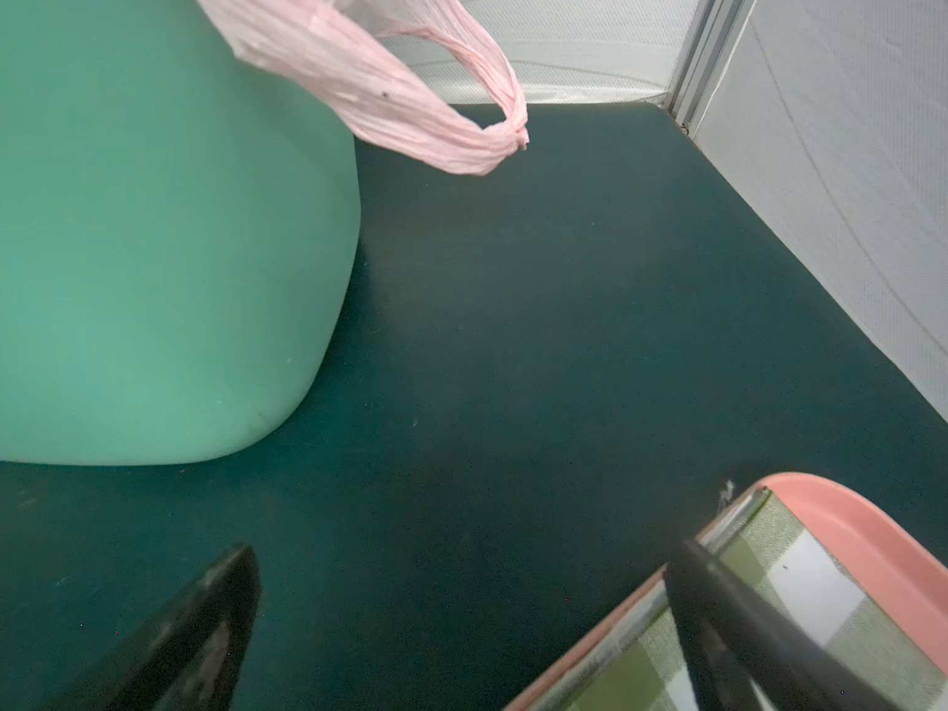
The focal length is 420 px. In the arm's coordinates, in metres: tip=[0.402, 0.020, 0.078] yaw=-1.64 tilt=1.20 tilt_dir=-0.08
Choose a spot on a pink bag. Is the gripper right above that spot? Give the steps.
Pink bag: at (284, 28)
Going straight down, the gripper lands at: (450, 625)
Error right in the picture ≈ -0.040 m
Error up in the picture ≈ 0.070 m
Picture right, in the arm's axes = (cos(yaw), sin(yaw)) = (cos(-1.64), sin(-1.64)) = (-0.069, -0.998)
Picture up, in the arm's axes = (-sin(yaw), cos(yaw)) = (0.998, -0.069)
Move = error right · picture right + error up · picture up = -0.040 · (-0.069, -0.998) + 0.070 · (0.998, -0.069) = (0.073, 0.035) m
Goal = tip + move = (0.402, 0.020) + (0.073, 0.035) = (0.475, 0.055) m
Length of the move = √(0.073² + 0.035²) = 0.081 m
Lined up (within 0.02 m)? 0.081 ≥ 0.02, so no
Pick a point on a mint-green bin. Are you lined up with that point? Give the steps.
Mint-green bin: at (106, 204)
Going straight down, the gripper lands at: (450, 625)
Error right in the picture ≈ -0.082 m
Error up in the picture ≈ 0.054 m
Picture right, in the arm's axes = (cos(yaw), sin(yaw)) = (cos(-1.64), sin(-1.64)) = (-0.069, -0.998)
Picture up, in the arm's axes = (-sin(yaw), cos(yaw)) = (0.998, -0.069)
Move = error right · picture right + error up · picture up = -0.082 · (-0.069, -0.998) + 0.054 · (0.998, -0.069) = (0.060, 0.078) m
Goal = tip + move = (0.402, 0.020) + (0.060, 0.078) = (0.462, 0.098) m
Length of the move = √(0.060² + 0.078²) = 0.098 m
Lined up (within 0.02 m)? 0.098 ≥ 0.02, so no
